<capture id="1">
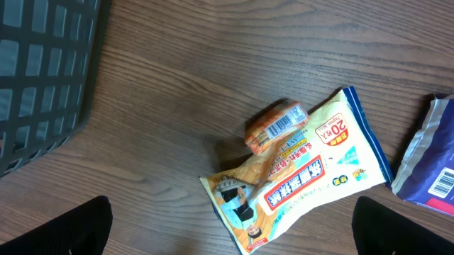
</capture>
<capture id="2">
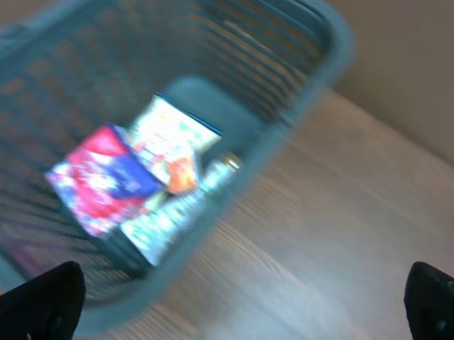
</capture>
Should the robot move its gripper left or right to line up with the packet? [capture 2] Left
